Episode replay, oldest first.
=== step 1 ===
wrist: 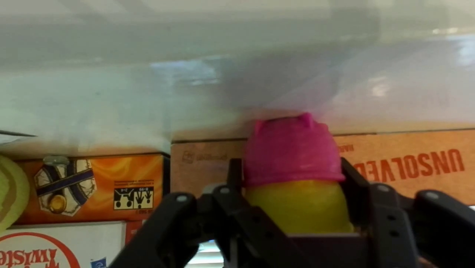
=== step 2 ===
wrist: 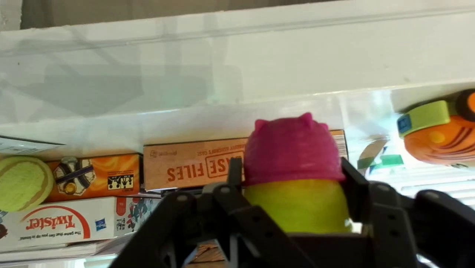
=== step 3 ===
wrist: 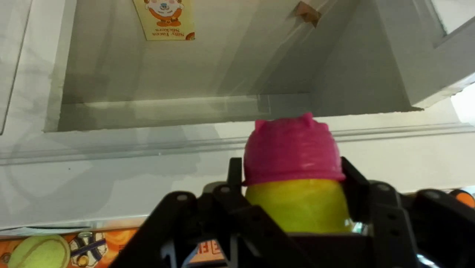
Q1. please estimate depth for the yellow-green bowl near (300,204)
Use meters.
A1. 0.126 m

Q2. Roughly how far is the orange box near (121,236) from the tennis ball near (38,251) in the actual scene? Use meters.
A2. 0.098 m

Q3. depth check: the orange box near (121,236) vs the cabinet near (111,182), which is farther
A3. The orange box

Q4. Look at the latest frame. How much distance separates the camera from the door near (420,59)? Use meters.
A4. 0.334 m

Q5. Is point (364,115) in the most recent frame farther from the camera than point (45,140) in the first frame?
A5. Yes

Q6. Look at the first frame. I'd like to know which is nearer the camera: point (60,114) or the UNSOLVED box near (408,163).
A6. Point (60,114)

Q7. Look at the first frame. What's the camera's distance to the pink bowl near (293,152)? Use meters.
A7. 0.133 m

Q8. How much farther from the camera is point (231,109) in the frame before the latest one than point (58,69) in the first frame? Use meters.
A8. 0.147 m

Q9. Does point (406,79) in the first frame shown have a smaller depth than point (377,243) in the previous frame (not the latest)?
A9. No

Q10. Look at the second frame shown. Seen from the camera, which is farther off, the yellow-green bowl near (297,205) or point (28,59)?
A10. Point (28,59)

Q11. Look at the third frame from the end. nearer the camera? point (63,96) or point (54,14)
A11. Point (54,14)

